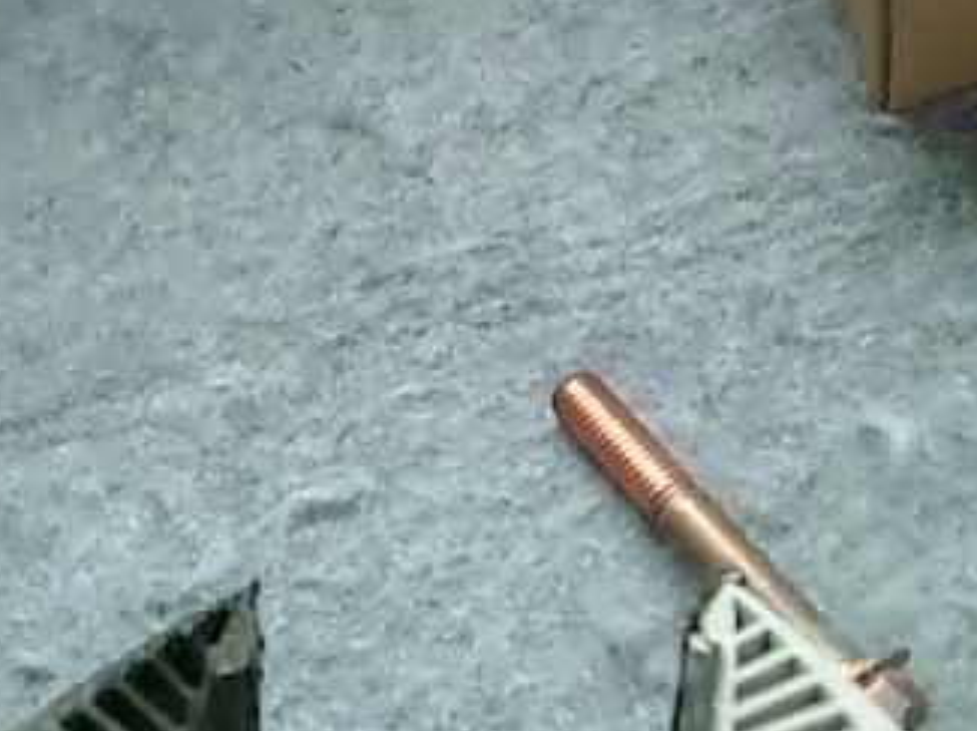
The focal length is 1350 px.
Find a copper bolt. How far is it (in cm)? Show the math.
Location: (593, 416)
Edges: (555, 388), (922, 718)
Size in pixels = √((922 - 555)² + (718 - 388)²) = 494 px
True size ≈ 7.4 cm
Distance from the camera = focal length · true size / size in pixels = 1350 · 7.4 / 494 = 20.2 cm
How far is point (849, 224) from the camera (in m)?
0.22
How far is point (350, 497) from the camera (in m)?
0.24
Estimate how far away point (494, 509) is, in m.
0.23
